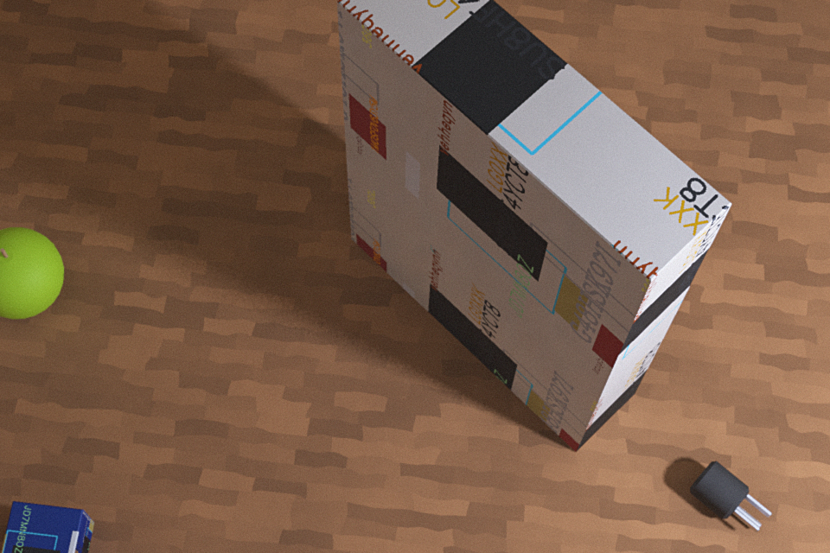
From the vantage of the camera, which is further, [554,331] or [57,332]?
[57,332]

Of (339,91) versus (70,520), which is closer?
(70,520)

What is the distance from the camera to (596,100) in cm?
70.5

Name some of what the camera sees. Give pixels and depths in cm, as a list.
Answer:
- box (517, 202): 72.6 cm

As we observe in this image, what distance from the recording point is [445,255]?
2.845 ft

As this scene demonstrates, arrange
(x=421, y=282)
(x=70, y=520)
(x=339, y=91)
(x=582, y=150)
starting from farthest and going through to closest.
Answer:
(x=339, y=91)
(x=421, y=282)
(x=70, y=520)
(x=582, y=150)

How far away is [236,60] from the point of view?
1.049m

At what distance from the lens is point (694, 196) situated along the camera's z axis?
0.686 metres

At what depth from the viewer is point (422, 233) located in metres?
0.873

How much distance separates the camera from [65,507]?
88.5cm

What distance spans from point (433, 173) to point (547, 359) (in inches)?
5.65

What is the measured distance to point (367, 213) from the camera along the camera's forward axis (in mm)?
929

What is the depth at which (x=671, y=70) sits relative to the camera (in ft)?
3.450

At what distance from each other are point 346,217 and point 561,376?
221mm

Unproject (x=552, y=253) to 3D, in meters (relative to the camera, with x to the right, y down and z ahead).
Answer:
(0.070, -0.012, 0.737)

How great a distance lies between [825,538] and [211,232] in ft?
1.485

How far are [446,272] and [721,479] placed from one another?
21.6cm

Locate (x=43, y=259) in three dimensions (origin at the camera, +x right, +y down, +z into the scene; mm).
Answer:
(-239, -11, 935)
